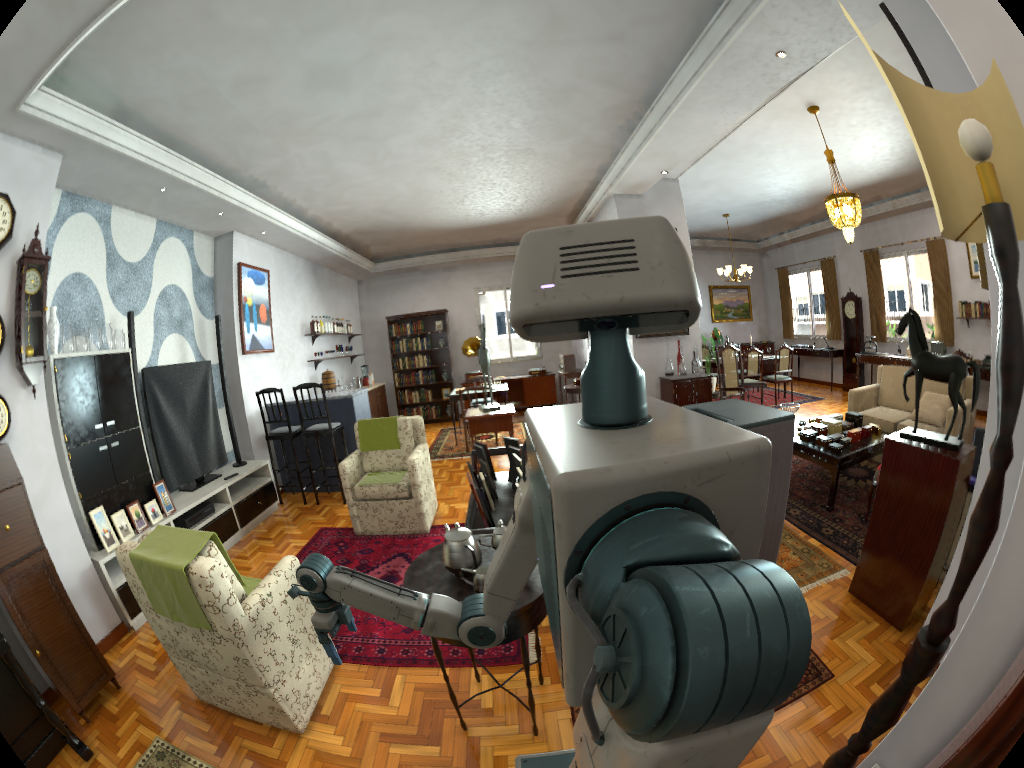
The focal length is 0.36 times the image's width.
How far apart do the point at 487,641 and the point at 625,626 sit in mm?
605

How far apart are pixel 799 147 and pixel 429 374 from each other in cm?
687.4

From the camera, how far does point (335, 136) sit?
2317 millimetres

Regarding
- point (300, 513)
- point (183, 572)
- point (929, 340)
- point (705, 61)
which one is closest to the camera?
point (183, 572)

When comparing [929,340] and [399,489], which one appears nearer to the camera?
[399,489]

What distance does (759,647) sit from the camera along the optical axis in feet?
0.39

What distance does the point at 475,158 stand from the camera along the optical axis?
319.0 cm

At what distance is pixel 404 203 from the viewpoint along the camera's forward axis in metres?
4.10

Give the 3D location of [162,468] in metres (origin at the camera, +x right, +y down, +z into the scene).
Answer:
(-2.770, 0.670, 1.980)

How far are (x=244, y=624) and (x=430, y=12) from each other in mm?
2850

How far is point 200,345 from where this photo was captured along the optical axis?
2.81 metres

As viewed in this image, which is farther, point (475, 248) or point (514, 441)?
point (475, 248)

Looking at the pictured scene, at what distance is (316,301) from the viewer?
5063 millimetres

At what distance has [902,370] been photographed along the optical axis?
93.85 inches

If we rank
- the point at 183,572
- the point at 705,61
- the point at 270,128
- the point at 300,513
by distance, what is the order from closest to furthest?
1. the point at 183,572
2. the point at 705,61
3. the point at 270,128
4. the point at 300,513

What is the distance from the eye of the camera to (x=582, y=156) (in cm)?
329.0

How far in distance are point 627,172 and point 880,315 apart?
18.742ft

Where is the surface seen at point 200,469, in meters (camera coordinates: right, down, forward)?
(-2.755, 0.756, 2.432)

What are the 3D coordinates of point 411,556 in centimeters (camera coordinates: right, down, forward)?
(-71.3, 122.4, 239.0)

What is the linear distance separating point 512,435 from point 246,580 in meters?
2.15

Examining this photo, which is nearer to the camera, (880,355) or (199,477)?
(199,477)

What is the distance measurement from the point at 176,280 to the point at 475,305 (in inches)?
209.38

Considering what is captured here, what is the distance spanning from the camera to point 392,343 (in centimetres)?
681.0
